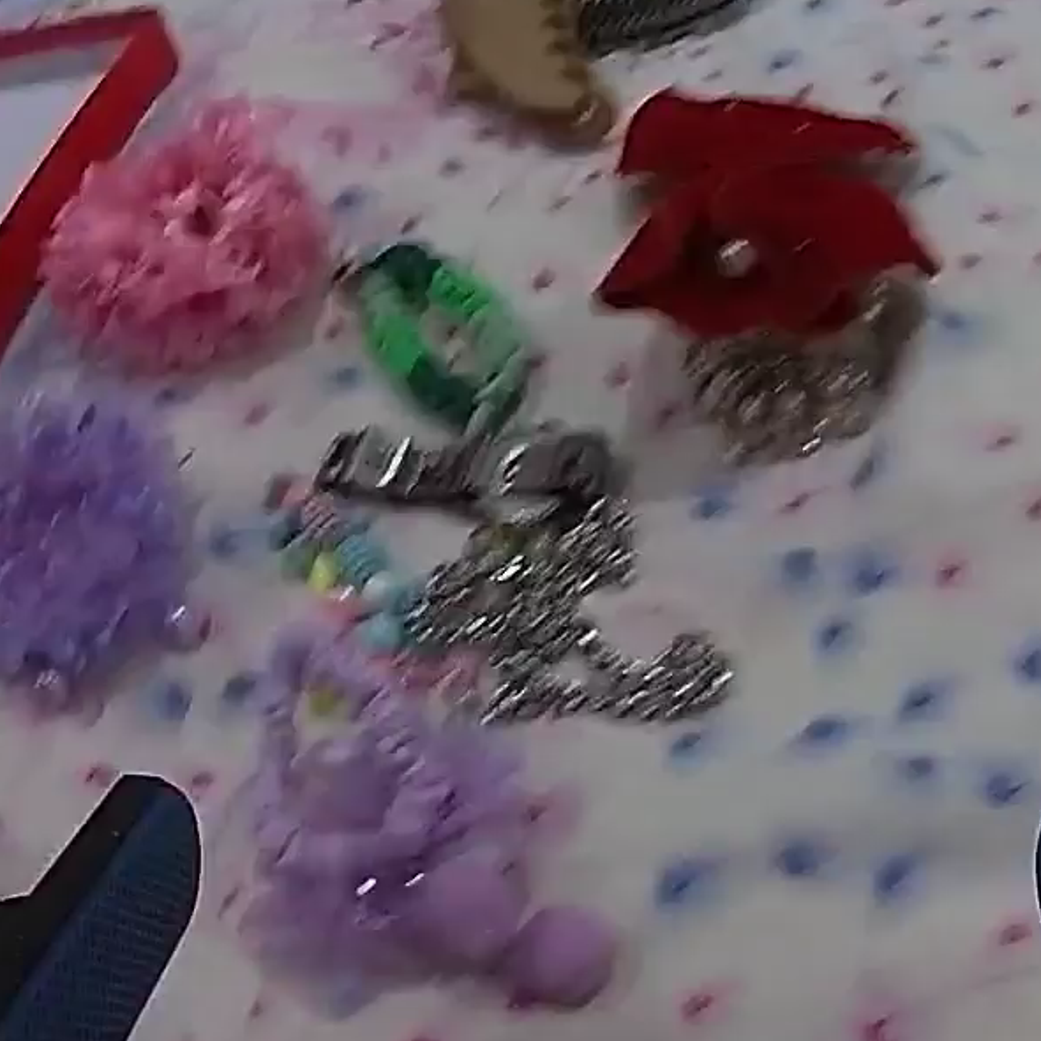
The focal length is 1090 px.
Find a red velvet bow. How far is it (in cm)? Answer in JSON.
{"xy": [768, 230], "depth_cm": 23.1}
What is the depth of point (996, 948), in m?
0.166
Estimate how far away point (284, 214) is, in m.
0.305
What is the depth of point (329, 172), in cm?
35.1
